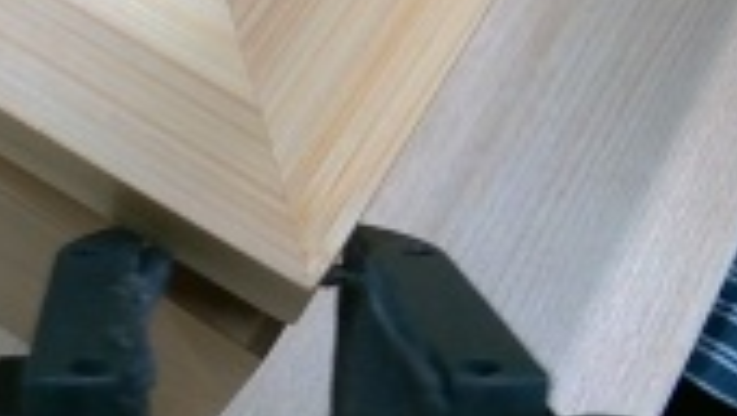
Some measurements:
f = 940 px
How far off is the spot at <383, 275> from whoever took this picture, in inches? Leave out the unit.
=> 3.9
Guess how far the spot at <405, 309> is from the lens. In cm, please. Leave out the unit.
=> 9.3
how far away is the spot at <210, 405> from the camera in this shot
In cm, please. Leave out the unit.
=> 14.5
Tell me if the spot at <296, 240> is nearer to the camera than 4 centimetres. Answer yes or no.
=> no
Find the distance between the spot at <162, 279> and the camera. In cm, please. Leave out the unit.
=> 9.7
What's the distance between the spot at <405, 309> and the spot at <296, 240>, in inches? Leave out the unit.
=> 0.5
